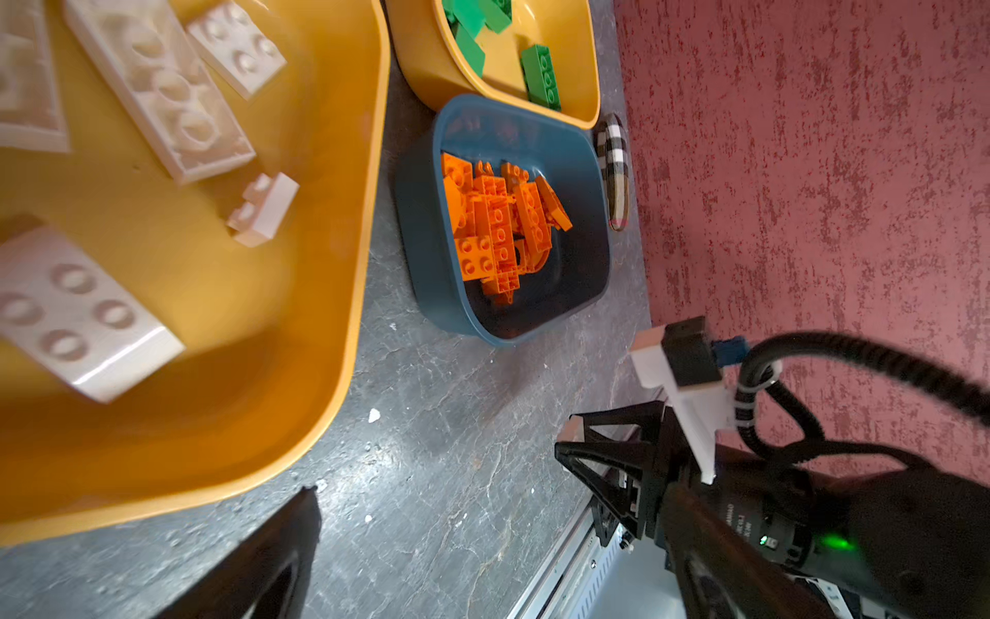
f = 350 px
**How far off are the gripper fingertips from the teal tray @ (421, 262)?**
175 mm

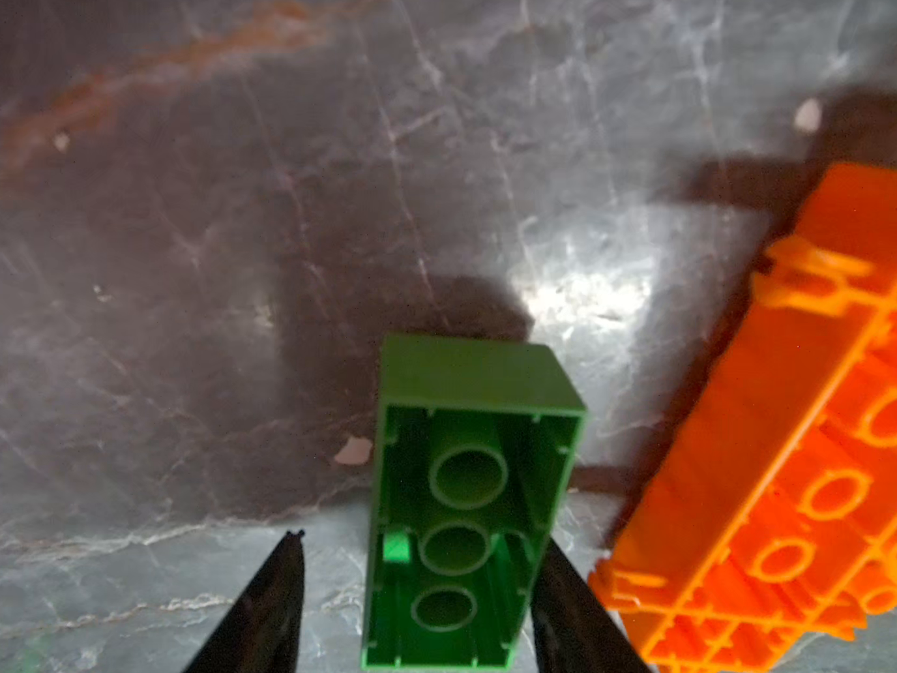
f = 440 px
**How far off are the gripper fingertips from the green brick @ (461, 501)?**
30 mm

